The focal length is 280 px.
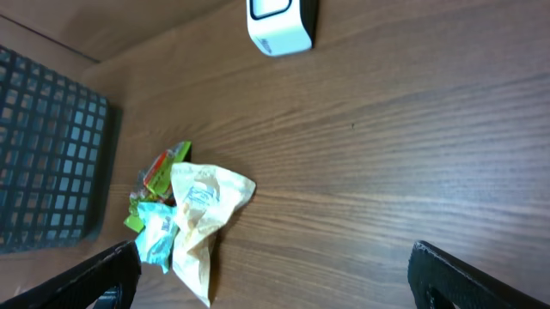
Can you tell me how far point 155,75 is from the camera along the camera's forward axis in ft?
2.151

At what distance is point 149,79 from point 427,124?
0.607m

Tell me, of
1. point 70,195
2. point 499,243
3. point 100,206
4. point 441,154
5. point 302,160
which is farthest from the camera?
point 100,206

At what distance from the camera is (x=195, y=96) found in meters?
0.549

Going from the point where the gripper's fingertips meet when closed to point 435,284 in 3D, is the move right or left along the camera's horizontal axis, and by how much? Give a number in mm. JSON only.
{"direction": "right", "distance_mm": 47}

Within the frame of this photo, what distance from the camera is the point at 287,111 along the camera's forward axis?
0.415m

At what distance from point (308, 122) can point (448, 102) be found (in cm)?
16.7

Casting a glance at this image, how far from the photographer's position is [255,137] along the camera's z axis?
0.437 m

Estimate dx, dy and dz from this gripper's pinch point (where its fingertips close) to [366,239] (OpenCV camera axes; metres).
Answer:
(0.105, 0.062, 0.216)

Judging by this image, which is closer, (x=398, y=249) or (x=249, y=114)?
(x=398, y=249)

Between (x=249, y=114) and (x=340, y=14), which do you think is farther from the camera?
(x=249, y=114)

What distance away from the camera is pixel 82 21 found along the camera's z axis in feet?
2.359

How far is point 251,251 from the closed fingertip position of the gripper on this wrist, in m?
0.317

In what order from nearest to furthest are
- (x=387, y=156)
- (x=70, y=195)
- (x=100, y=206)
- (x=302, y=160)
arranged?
(x=387, y=156)
(x=302, y=160)
(x=70, y=195)
(x=100, y=206)

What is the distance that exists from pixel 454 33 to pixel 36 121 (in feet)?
2.307

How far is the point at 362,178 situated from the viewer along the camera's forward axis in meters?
0.330

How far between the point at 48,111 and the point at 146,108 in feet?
0.600

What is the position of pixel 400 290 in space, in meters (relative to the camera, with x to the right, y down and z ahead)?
(0.130, 0.140, 0.281)

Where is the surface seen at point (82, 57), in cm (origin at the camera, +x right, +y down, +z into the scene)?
(-64.5, -32.3, 93.4)

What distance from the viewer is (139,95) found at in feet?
2.214

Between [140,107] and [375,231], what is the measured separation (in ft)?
1.929

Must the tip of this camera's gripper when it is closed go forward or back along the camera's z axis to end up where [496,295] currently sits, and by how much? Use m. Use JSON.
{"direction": "back", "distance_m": 0.035}

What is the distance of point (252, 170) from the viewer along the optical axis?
0.425 meters

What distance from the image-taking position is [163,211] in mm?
432

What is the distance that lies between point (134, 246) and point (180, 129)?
19.10 inches

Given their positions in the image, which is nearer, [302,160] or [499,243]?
[499,243]

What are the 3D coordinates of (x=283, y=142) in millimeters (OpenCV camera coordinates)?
(15, -15, 405)
